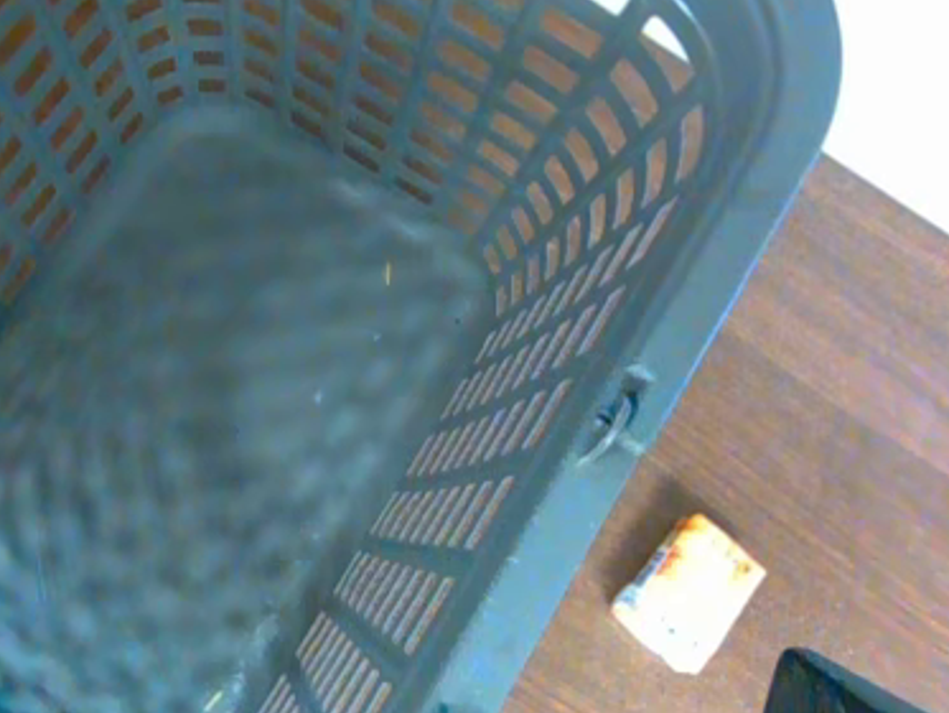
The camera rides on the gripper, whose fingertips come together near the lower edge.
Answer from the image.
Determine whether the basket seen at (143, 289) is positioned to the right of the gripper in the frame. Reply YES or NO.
NO
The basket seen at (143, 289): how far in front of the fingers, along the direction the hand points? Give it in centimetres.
about 39.1 centimetres
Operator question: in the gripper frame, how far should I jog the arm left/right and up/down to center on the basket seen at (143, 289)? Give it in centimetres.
left: 12.9 centimetres and down: 7.6 centimetres
